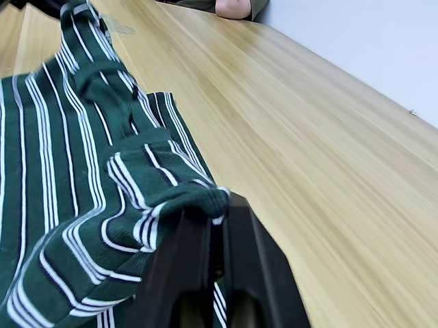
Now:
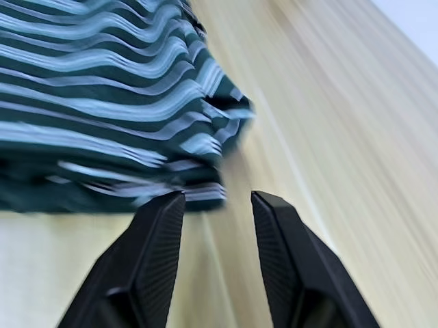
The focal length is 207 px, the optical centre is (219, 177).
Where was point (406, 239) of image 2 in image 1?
[357, 286]
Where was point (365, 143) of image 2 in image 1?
[306, 192]
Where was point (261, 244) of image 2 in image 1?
on the gripper
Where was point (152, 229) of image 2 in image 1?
on the gripper
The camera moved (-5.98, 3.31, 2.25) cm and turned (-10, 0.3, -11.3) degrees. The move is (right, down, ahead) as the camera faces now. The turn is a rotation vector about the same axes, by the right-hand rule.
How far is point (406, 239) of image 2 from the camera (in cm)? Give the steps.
Match in image 1: (357, 286)
Lens distortion: small
Corrected for the turn = (357, 286) rotated by (10, -0.3, 11.3) degrees = (326, 265)
Parallax in x = 326 - 406 = -80 px
Pixels from centre = 326 - 219 = 107 px
Depth = (focal length * move right - pixels from centre * move ahead) / parallax = (207 * (-5.98) - 107 * 2.25) / (-80) = (-1237.86 - 240.75) / (-80) = -1478.61 / (-80) = 18.5 cm
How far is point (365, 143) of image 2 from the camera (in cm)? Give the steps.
Match in image 1: (306, 192)
Lens distortion: small
Corrected for the turn = (306, 192) rotated by (10, -0.3, 11.3) degrees = (303, 173)
Parallax in x = 303 - 365 = -62 px
Pixels from centre = 303 - 219 = 84 px
Depth = (focal length * move right - pixels from centre * move ahead) / parallax = (207 * (-5.98) - 84 * 2.25) / (-62) = (-1237.86 - 189) / (-62) = -1426.86 / (-62) = 23.0 cm
